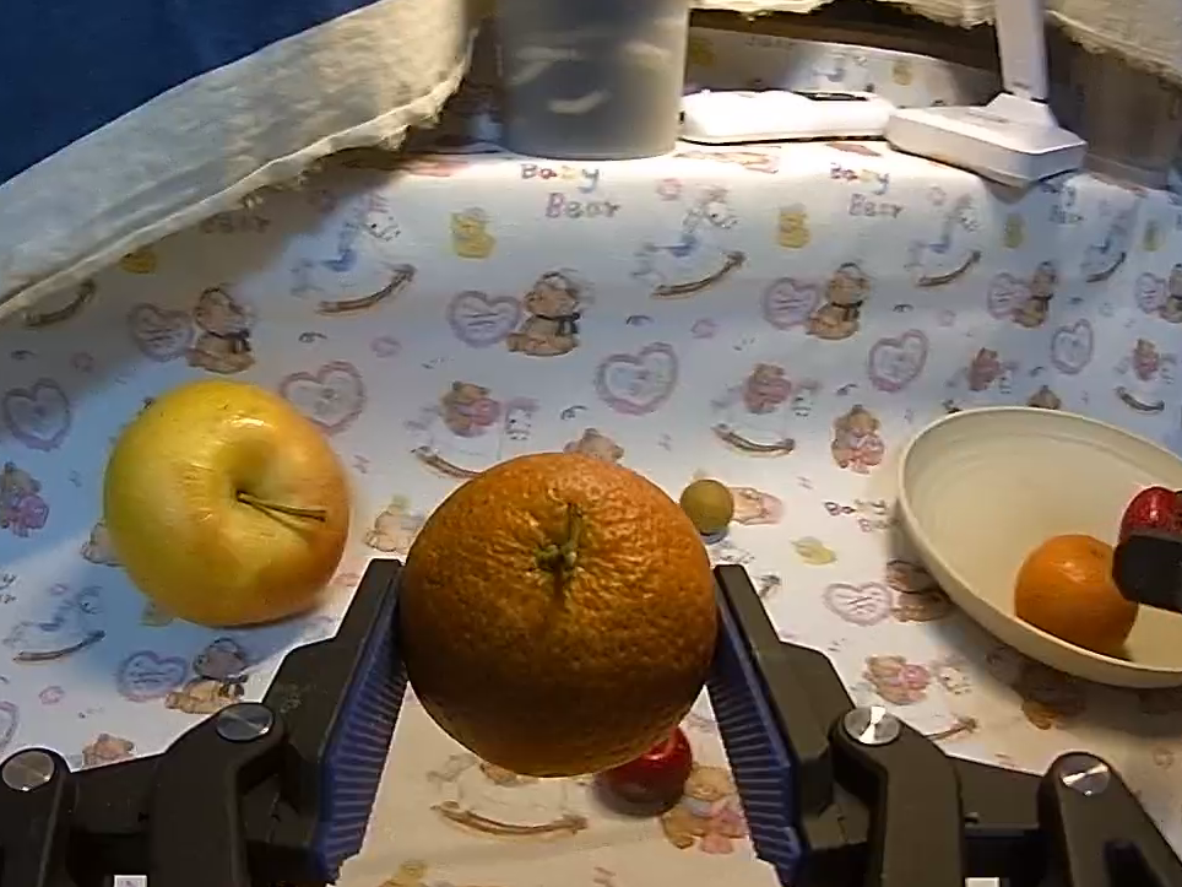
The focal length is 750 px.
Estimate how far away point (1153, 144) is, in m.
0.340
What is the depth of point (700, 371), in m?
0.326
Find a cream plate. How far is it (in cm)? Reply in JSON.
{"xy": [992, 482], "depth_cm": 31.8}
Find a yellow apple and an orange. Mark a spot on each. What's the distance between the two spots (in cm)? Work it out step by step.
Yellow apple: at (222, 487), depth ≈ 22.8 cm
Orange: at (556, 615), depth ≈ 9.3 cm
Difference in the image plane ≈ 10.7 cm
Depth difference = 22.8 - 9.3 = 13.5 cm
Distance = √(difference in the image plane² + depth difference²) = √(10.7² + 13.5²) = 17.2 cm
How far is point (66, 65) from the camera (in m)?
0.196
